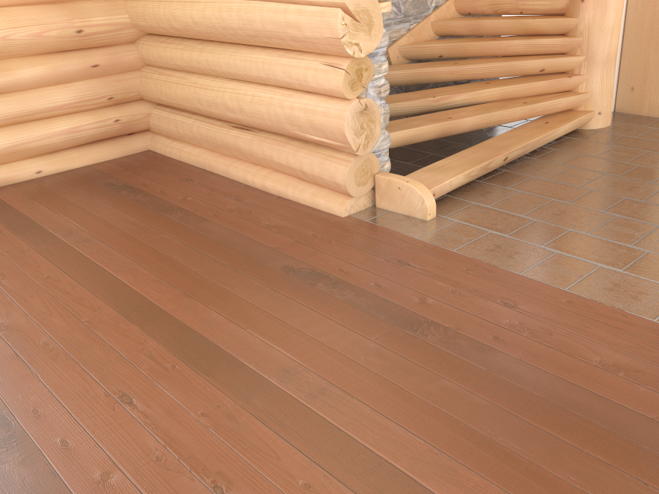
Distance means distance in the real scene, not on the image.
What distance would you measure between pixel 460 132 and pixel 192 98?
8.19 feet

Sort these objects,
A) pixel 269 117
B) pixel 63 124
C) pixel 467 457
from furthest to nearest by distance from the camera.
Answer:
1. pixel 63 124
2. pixel 269 117
3. pixel 467 457

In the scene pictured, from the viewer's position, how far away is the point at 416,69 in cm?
641

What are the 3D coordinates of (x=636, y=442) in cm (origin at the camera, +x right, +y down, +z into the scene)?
(124, 79, 266)

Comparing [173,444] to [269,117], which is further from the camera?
[269,117]

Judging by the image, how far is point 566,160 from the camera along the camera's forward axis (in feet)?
19.6

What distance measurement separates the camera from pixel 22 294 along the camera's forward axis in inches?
165

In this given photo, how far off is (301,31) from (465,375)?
2.80 metres

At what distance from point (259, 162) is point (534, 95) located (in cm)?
293

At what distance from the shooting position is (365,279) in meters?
4.10

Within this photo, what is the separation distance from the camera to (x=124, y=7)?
6532 millimetres

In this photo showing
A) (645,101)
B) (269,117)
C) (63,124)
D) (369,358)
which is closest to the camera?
(369,358)

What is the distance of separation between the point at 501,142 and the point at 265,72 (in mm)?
2217

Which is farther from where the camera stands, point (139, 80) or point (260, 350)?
point (139, 80)

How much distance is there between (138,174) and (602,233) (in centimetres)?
419

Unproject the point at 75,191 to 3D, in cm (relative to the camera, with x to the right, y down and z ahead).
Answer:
(-229, -50, 600)

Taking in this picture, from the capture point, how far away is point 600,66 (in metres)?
6.69

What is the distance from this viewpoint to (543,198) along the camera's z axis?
516 centimetres

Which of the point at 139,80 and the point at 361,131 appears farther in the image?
the point at 139,80

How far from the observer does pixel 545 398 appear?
9.67 feet

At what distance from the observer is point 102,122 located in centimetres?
671

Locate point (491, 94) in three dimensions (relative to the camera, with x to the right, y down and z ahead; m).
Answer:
(1.56, -1.47, 6.36)

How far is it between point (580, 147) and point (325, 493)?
4908 millimetres
